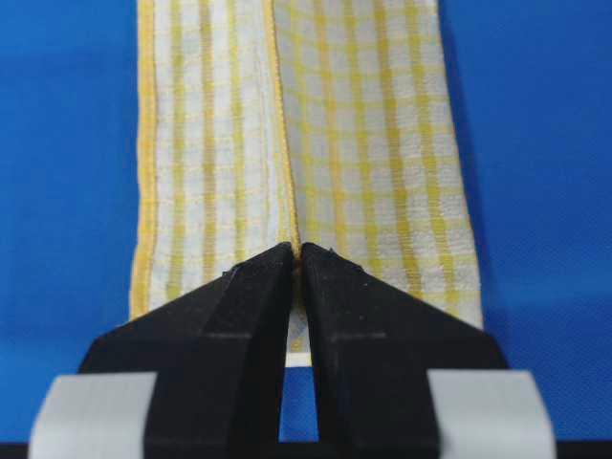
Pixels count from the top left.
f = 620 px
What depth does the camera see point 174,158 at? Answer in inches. 10.4 inches.
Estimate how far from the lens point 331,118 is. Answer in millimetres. 255 millimetres.
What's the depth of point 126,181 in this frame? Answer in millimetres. 267 millimetres.
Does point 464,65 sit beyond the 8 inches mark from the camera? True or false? True.
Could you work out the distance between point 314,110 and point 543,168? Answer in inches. 3.7 inches.
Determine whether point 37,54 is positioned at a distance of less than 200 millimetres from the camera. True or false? False.
